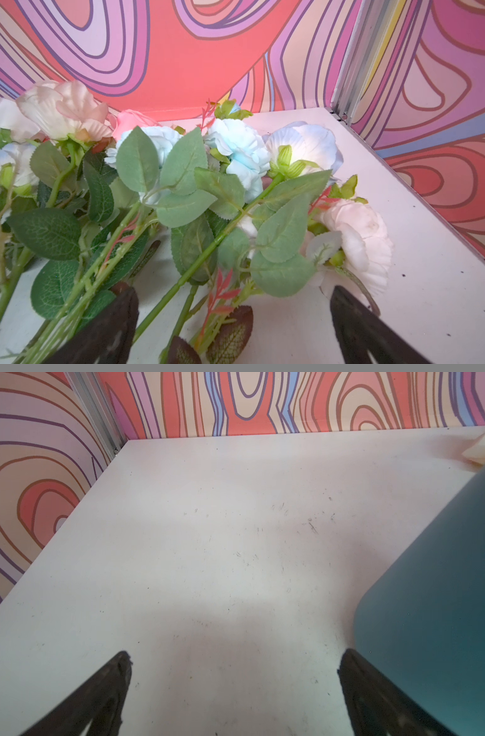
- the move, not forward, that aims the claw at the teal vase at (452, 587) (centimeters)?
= 8.5 right, 3.8 up
